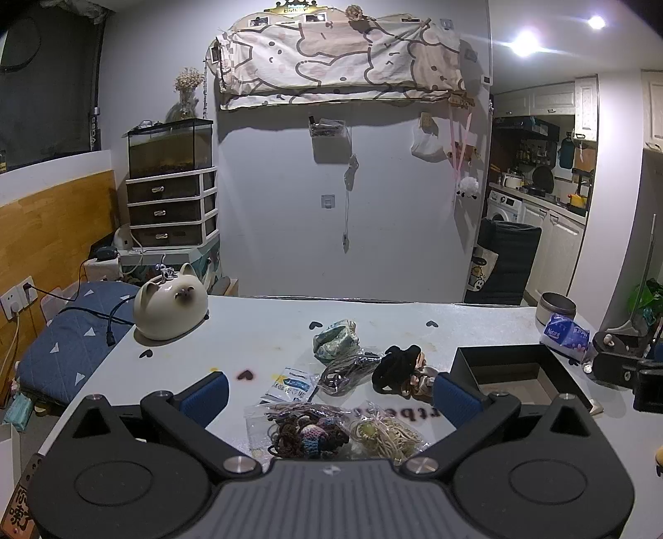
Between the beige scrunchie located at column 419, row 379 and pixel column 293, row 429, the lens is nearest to pixel column 293, row 429.
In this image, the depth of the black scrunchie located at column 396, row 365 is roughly forty-eight centimetres.
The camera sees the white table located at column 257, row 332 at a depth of sixty-two centimetres.
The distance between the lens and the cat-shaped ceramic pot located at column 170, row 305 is fifty-five centimetres.
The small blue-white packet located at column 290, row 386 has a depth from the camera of forty-eight centimetres.
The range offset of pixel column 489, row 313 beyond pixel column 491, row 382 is twenty-two centimetres.
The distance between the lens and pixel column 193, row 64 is ninety-one centimetres.
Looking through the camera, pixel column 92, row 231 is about one hundred three centimetres away.
